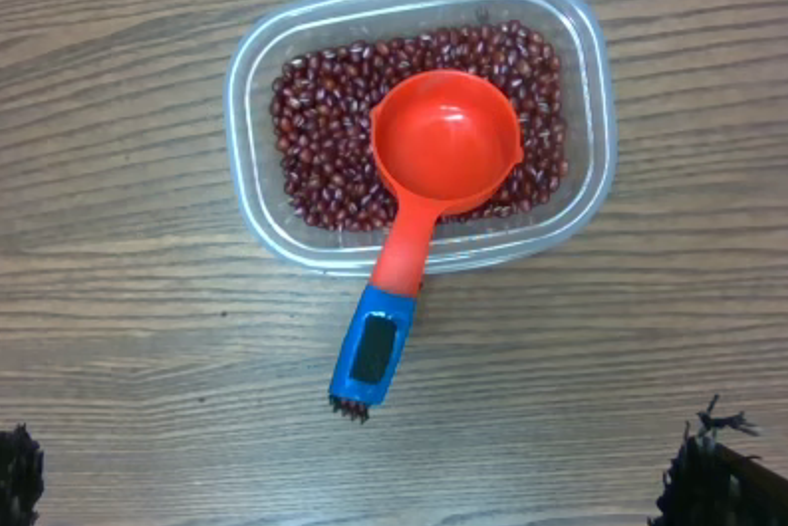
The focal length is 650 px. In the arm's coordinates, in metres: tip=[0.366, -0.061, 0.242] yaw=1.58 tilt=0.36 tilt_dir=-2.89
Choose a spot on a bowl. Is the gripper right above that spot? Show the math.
Bowl: at (394, 6)
Spot straight below the gripper: (399, 285)
Offset right in the picture ~ -0.004 m
Offset up in the picture ~ 0.115 m
Picture right, in the arm's axes = (cos(yaw), sin(yaw)) = (cos(1.58), sin(1.58)) = (-0.009, 1.000)
Picture up, in the arm's axes = (-sin(yaw), cos(yaw)) = (-1.000, -0.009)
Move = offset right * picture right + offset up * picture up = -0.004 * (-0.009, 1.000) + 0.115 * (-1.000, -0.009) = (-0.115, -0.005) m
Goal = tip + move = (0.366, -0.061) + (-0.115, -0.005) = (0.251, -0.066) m
Length of the move = sqrt((-0.115)**2 + (-0.005)**2) = 0.115 m
Lined up (within 0.02 m)? 0.115 >= 0.02, so no
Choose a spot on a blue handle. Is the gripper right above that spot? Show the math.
Blue handle: at (376, 336)
Spot straight below the gripper: (399, 285)
Offset right in the picture ~ -0.009 m
Offset up in the picture ~ -0.019 m
Picture right, in the arm's axes = (cos(yaw), sin(yaw)) = (cos(1.58), sin(1.58)) = (-0.009, 1.000)
Picture up, in the arm's axes = (-sin(yaw), cos(yaw)) = (-1.000, -0.009)
Move = offset right * picture right + offset up * picture up = -0.009 * (-0.009, 1.000) + (-0.019) * (-1.000, -0.009) = (0.019, -0.009) m
Goal = tip + move = (0.366, -0.061) + (0.019, -0.009) = (0.385, -0.070) m
Length of the move = sqrt(0.019**2 + (-0.009)**2) = 0.021 m
Lined up (within 0.02 m)? 0.021 >= 0.02, so no
